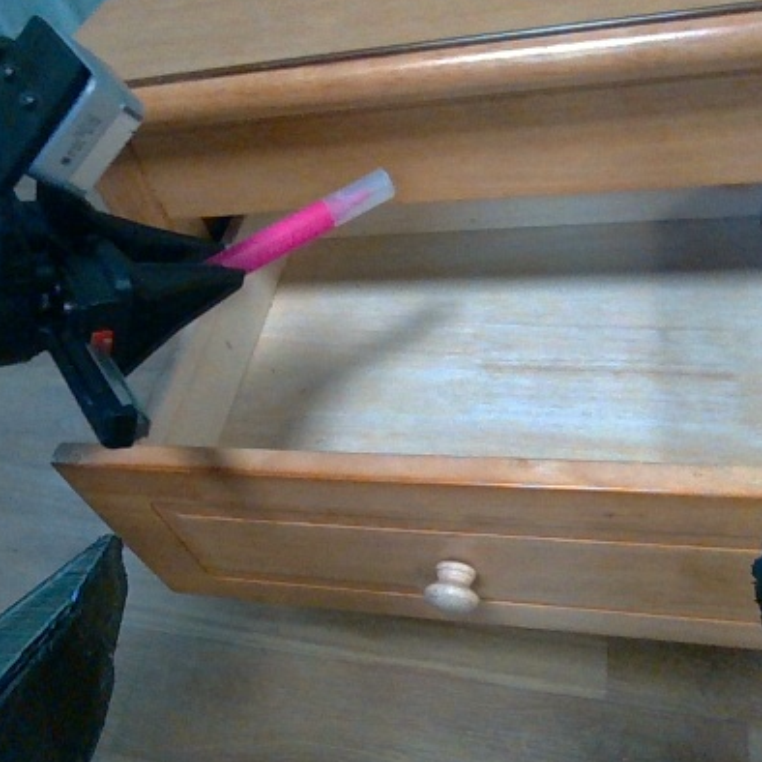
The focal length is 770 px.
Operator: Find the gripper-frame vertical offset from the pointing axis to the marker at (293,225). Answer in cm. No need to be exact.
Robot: 5 centimeters down.
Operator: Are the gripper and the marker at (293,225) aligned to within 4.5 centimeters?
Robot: No
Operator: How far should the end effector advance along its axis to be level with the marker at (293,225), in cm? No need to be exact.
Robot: 27 centimeters forward.
